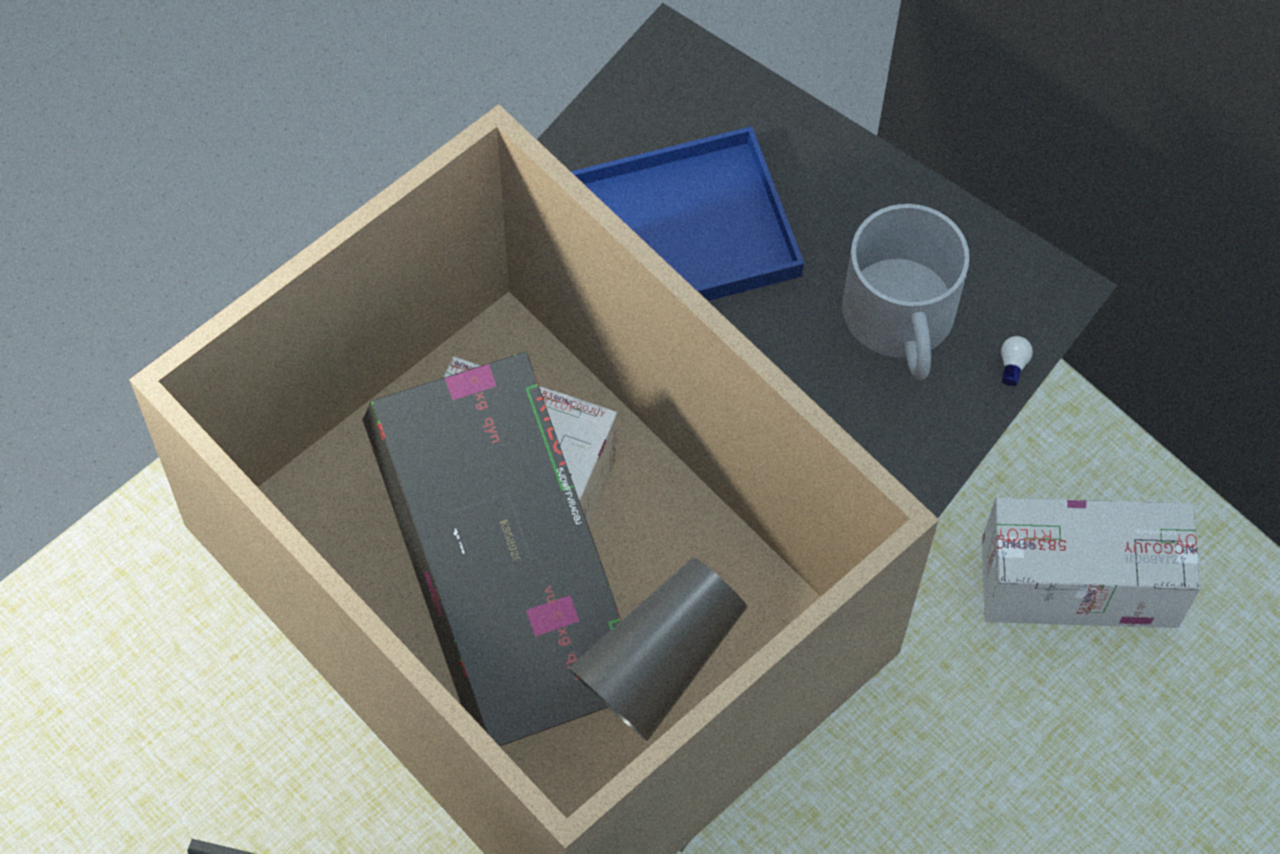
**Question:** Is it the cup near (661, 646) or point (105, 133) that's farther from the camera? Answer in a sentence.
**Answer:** Between the cup near (661, 646) and point (105, 133), the object deeper in the scene is point (105, 133).

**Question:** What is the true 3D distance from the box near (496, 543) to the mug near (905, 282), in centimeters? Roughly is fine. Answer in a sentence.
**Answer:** The distance separating the box near (496, 543) and the mug near (905, 282) is roughly 40 centimeters.

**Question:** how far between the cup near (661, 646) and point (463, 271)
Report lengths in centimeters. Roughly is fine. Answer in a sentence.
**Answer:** The direct distance between the cup near (661, 646) and point (463, 271) works out to 34 centimeters.

